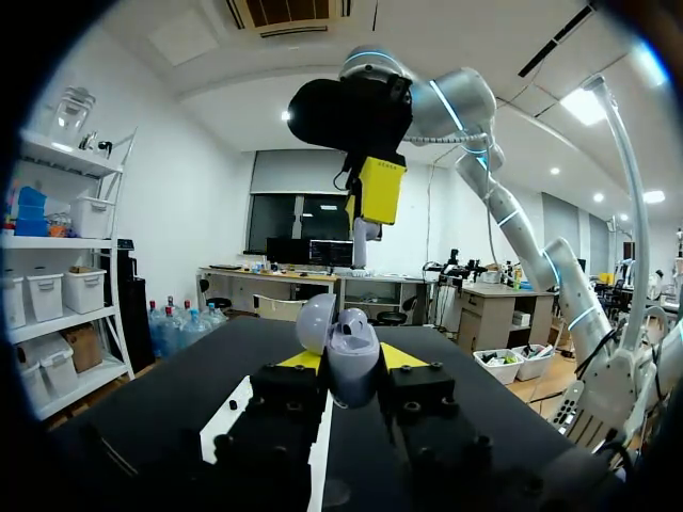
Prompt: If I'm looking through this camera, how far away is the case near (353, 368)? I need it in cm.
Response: Approximately 9.3 cm.

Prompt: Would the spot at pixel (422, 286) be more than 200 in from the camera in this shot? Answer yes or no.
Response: No.

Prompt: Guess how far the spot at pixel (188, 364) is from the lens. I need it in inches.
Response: Approximately 12.8 in.

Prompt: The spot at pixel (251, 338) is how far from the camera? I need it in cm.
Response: Approximately 52.0 cm.

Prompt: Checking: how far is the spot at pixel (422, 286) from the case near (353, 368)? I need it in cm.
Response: Approximately 277.7 cm.

